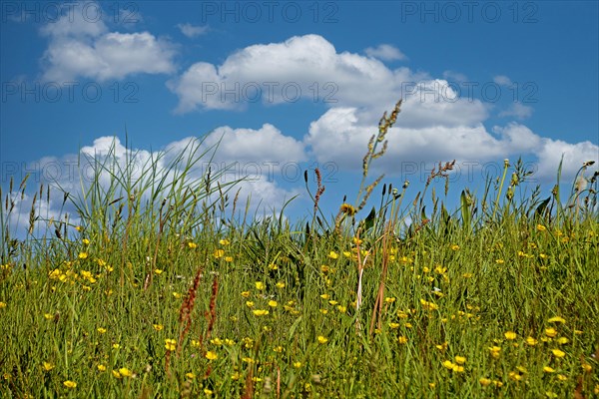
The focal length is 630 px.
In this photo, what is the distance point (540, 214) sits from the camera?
506cm

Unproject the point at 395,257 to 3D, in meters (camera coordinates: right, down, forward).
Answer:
(0.65, 0.39, 4.20)

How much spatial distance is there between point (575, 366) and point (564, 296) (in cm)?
90

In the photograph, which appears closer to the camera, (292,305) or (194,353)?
(194,353)

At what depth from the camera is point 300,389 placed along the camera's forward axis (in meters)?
2.47

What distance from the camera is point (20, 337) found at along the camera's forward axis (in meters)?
2.94

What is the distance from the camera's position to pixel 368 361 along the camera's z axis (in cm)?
233

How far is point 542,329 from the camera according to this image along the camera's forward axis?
301 cm

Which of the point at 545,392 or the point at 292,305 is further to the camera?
the point at 292,305

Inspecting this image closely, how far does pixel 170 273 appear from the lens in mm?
3516

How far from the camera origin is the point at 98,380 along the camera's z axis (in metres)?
2.52

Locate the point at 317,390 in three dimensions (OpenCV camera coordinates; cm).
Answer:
(7, 72, 237)

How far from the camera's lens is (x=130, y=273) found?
4.39 metres

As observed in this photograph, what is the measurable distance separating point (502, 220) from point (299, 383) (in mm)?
2880

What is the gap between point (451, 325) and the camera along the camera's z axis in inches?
118

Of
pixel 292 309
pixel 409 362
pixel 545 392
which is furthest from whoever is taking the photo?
pixel 292 309

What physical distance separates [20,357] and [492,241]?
3.07m

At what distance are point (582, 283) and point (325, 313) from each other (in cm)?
143

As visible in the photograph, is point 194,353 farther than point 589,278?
No

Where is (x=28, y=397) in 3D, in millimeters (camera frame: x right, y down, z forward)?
(-1029, 753, 2379)

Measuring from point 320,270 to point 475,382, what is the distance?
4.23 feet

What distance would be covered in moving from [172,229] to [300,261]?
3.67ft

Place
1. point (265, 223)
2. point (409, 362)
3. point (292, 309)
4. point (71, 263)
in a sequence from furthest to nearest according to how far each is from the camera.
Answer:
point (265, 223) > point (71, 263) > point (292, 309) > point (409, 362)
